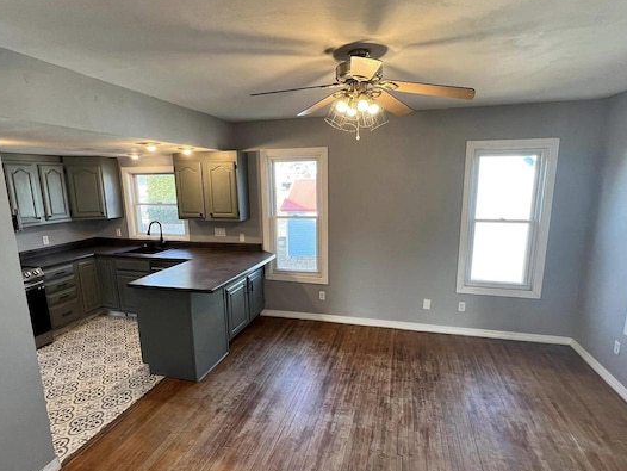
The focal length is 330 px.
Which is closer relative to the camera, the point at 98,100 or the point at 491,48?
the point at 491,48

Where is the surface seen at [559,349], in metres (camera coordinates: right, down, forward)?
(2.67, 1.25, 3.59)

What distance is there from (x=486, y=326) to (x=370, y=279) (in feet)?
4.75

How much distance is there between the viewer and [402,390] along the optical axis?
2906 mm

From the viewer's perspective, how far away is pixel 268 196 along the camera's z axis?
4.34m

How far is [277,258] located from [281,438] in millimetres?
2447

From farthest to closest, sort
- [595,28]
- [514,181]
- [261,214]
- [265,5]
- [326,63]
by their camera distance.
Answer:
[261,214] → [514,181] → [326,63] → [595,28] → [265,5]

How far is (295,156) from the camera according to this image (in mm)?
4205

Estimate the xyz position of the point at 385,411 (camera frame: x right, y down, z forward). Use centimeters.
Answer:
(58, 142, 263)

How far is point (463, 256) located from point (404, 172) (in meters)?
1.18

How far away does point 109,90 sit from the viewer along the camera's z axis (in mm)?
2522

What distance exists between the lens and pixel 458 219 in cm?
381

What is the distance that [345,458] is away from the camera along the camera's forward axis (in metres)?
2.17

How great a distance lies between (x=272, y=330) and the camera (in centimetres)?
413

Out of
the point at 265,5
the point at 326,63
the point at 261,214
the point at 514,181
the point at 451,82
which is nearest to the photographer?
the point at 265,5

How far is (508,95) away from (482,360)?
2.58m

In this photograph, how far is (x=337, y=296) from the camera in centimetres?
432

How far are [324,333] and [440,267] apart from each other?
5.22ft

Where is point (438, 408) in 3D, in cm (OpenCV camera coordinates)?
(102, 142, 267)

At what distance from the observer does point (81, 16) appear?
1.52 m

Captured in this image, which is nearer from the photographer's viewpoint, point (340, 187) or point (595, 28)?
point (595, 28)

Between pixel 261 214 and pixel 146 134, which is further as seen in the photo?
pixel 261 214

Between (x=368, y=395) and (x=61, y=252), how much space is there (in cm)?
432
